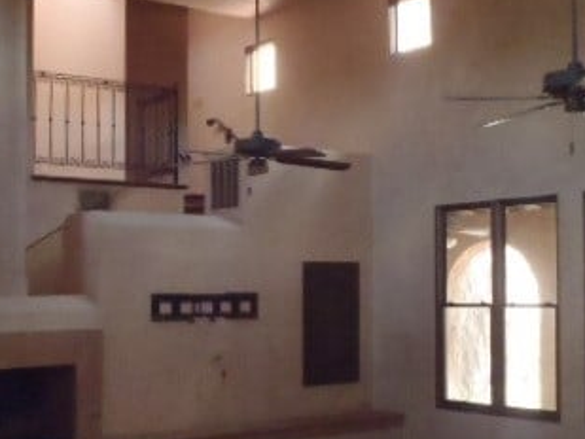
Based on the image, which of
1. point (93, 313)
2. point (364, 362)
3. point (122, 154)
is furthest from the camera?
point (122, 154)

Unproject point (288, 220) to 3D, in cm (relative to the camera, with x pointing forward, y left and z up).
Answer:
(985, 3, -1)

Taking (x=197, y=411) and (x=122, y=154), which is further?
(x=122, y=154)

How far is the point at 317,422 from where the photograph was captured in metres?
9.41

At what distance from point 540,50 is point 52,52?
248 inches

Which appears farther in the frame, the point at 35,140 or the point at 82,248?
the point at 35,140

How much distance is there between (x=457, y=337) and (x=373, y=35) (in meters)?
3.31

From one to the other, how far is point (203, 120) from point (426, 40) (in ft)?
13.5

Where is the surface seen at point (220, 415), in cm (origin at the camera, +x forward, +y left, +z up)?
(928, 67, -183)

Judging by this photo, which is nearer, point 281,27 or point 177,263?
point 177,263

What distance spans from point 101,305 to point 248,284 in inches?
60.2

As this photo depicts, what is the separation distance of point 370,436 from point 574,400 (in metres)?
2.29

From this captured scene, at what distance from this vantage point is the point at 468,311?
367 inches

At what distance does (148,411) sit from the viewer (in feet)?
29.1

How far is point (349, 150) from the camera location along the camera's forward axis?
10.6 meters

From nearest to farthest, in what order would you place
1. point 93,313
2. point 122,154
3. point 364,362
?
point 93,313
point 364,362
point 122,154

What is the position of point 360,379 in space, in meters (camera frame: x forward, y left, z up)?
(10.17, -0.70, -1.65)

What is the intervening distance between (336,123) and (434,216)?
1.84 meters

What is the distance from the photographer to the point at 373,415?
978 centimetres

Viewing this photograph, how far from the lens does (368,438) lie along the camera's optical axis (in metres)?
9.65

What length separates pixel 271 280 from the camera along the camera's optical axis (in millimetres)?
9701

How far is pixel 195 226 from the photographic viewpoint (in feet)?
30.5

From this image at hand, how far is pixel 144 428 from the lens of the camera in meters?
8.83
